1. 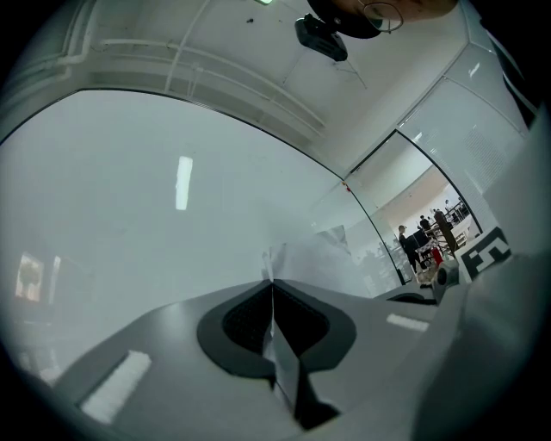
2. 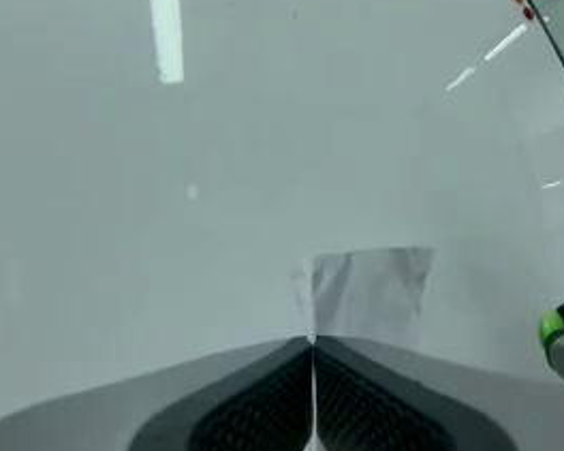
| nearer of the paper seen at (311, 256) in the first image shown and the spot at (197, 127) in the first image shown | the paper seen at (311, 256) in the first image shown |
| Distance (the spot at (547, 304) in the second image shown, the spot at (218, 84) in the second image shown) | 44 centimeters |
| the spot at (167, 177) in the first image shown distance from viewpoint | 11 centimeters |
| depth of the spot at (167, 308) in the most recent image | 24 centimeters |
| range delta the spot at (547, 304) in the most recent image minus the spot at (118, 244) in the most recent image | 7 centimeters |
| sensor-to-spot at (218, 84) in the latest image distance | 28 centimeters |
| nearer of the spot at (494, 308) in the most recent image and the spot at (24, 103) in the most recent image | the spot at (24, 103) in the most recent image |
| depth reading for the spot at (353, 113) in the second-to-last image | 169 centimeters |
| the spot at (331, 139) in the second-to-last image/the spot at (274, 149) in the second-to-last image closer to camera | the spot at (274, 149) in the second-to-last image |
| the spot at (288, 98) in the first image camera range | 162 centimeters |
